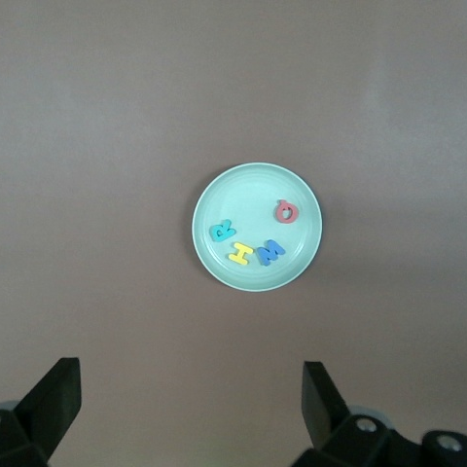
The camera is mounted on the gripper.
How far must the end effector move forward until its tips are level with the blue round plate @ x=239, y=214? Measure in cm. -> 43.7 cm
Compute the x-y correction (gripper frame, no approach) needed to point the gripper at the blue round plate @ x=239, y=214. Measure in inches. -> 1.8 in to the right, 2.4 in up
